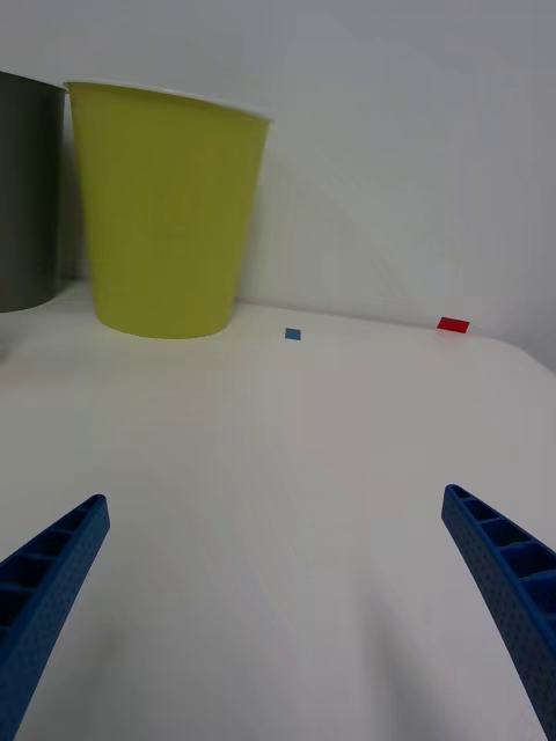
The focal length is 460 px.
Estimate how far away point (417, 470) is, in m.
0.333
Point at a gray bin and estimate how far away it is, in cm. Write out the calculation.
Location: (31, 122)
Opposite edges: (32, 80), (32, 306)
Size in pixels = 306 − 80 = 226 px
Actual size ≈ 22.5 cm
Depth = focal length × actual size / size in pixels = 460 × 22.5 / 226 = 45.8 cm
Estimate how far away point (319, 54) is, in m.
0.516
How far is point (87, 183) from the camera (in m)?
0.444
